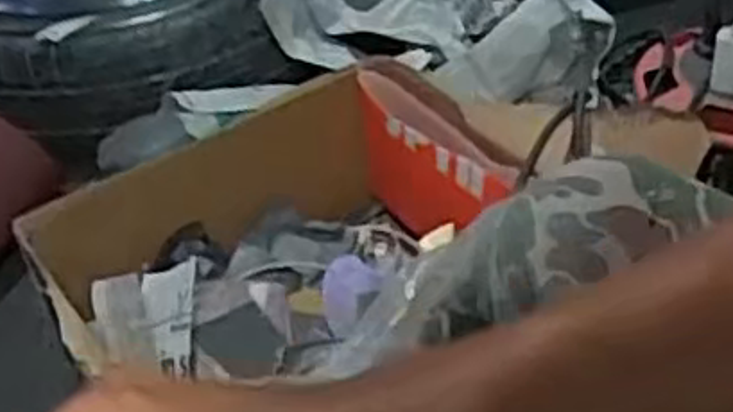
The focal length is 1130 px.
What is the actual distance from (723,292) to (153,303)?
0.57 m

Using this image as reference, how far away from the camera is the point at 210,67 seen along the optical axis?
3.936 ft

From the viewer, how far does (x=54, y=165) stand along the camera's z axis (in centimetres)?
119.6

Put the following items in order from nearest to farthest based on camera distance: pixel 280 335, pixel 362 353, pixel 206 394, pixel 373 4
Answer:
pixel 206 394
pixel 362 353
pixel 280 335
pixel 373 4

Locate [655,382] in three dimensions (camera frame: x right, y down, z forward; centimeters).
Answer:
(8.6, 5.3, 33.3)

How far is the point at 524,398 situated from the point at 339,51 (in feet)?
3.13

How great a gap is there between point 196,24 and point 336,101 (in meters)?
0.26

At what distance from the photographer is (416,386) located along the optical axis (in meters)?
0.33

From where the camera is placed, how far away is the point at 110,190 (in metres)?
0.96

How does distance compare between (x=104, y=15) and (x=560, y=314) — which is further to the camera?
(x=104, y=15)

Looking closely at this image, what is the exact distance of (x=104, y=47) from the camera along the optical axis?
3.862 feet

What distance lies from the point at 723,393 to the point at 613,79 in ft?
2.98

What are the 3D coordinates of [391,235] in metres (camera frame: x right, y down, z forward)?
(0.024, 0.027, 1.053)

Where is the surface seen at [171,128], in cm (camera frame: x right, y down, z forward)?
(-18.0, -7.3, 106.2)

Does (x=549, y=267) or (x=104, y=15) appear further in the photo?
(x=104, y=15)

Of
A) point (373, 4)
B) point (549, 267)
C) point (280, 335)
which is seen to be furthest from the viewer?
point (373, 4)

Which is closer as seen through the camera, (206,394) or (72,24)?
(206,394)

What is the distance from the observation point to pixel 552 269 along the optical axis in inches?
16.45

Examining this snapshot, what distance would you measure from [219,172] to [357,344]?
0.972 feet

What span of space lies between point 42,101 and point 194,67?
15.6 centimetres

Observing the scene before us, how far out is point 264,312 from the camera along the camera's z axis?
2.986ft

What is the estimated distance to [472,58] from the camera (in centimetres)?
110.8

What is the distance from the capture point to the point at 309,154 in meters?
1.03
